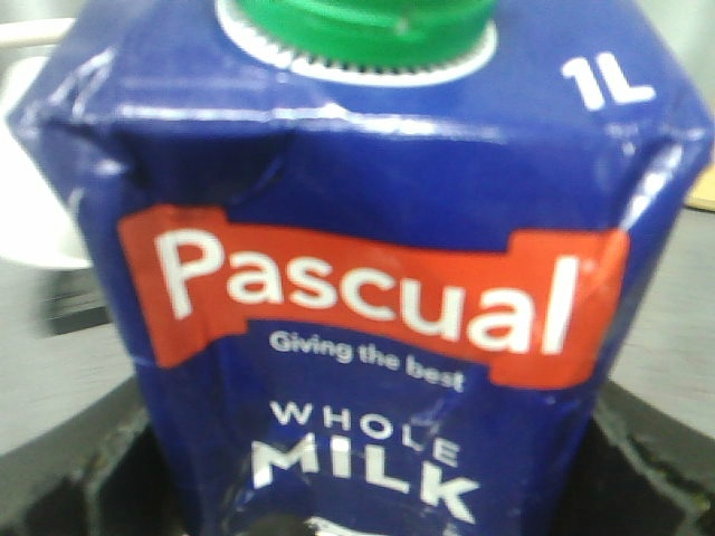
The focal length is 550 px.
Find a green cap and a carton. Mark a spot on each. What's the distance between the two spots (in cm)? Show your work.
Green cap: at (358, 22), depth ≈ 5.0 cm
Carton: at (369, 279), depth ≈ 5.6 cm
Difference in the image plane ≈ 2.4 cm
Depth difference = 5.6 − 5.0 = 0.6 cm
Total distance = √(difference in the image plane² + depth difference²) = √(2.4² + 0.6²) = 2.5 cm
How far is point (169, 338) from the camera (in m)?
0.065
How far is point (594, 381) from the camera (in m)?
0.065
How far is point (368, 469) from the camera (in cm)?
7.8
